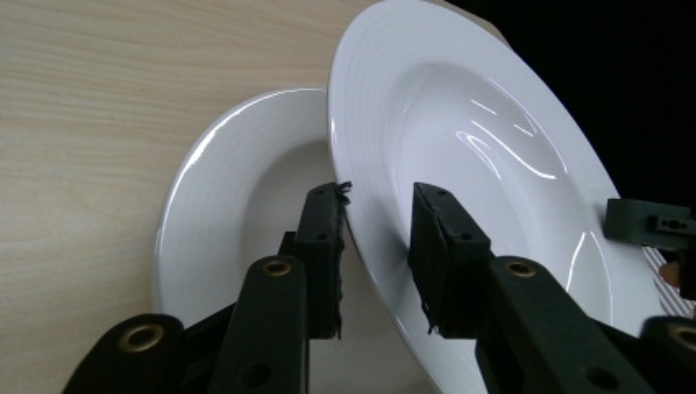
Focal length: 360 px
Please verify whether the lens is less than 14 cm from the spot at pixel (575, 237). no
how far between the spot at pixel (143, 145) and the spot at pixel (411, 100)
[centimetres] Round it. 14
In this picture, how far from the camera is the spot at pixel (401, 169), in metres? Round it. 0.16
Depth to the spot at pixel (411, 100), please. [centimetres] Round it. 17
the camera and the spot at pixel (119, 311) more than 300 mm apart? no
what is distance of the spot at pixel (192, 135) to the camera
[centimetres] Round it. 20
